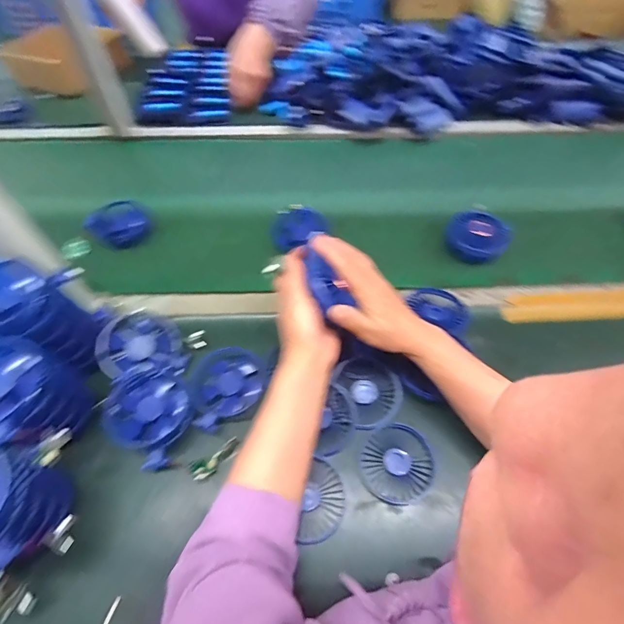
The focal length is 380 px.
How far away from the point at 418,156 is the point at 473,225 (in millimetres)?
247

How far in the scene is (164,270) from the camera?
625 millimetres

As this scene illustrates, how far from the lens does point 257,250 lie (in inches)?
25.19

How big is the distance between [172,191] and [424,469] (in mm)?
656

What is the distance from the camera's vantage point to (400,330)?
409 mm

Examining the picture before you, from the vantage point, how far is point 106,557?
40.7 cm

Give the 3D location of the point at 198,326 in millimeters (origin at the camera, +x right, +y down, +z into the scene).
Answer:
(-154, 19, 512)

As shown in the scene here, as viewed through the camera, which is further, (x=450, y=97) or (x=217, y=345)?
(x=450, y=97)

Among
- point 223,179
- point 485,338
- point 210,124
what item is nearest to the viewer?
point 485,338

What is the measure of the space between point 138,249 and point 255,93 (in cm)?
41.5

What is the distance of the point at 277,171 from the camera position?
73.4 cm

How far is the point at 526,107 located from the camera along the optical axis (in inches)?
31.77

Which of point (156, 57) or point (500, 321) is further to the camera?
point (156, 57)

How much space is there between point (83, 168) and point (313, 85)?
0.48 metres

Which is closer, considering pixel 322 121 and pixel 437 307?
pixel 437 307

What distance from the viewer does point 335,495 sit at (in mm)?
433

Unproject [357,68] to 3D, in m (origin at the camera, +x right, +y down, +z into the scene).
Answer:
(0.093, -0.495, 0.771)

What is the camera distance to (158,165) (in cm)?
73.7

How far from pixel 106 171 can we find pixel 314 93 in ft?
1.45

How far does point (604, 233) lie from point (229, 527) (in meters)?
0.72

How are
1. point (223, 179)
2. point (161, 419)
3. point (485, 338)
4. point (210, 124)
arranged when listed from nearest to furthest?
1. point (161, 419)
2. point (485, 338)
3. point (223, 179)
4. point (210, 124)

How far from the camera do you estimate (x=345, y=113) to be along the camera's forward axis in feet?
2.52

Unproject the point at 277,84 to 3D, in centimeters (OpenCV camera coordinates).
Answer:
(-7.5, -49.3, 82.1)
